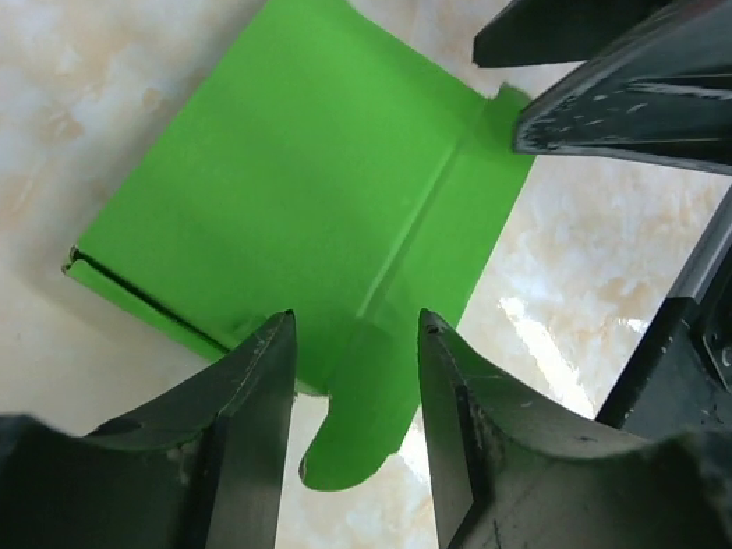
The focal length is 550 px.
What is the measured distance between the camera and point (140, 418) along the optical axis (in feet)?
0.254

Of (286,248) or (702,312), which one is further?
(702,312)

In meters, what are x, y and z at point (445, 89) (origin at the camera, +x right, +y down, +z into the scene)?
(0.027, -0.064, 0.186)

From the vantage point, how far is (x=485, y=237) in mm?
178

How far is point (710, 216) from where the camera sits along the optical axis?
39.3 cm

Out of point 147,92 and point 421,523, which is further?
point 421,523

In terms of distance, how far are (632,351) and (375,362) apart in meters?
0.237

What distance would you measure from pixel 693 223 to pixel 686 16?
0.279m

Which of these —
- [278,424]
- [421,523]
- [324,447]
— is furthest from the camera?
[421,523]

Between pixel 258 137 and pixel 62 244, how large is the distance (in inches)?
2.71

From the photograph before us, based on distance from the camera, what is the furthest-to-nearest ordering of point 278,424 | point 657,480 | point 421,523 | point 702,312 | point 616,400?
1. point 702,312
2. point 616,400
3. point 421,523
4. point 278,424
5. point 657,480

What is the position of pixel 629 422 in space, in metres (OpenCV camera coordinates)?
(0.157, 0.088, 0.330)

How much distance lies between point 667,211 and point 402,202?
265 mm

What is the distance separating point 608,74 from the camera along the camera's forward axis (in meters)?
0.154

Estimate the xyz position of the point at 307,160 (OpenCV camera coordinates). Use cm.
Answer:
(-1.8, -3.5, 16.7)

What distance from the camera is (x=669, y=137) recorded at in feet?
0.555

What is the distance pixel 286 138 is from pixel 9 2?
0.091 m

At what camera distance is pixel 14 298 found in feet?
0.514

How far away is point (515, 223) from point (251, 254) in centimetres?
16.3

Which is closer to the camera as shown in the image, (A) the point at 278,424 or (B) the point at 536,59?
(A) the point at 278,424

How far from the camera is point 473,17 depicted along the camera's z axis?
261 mm

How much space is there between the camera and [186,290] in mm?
151

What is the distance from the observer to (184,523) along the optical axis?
62 mm
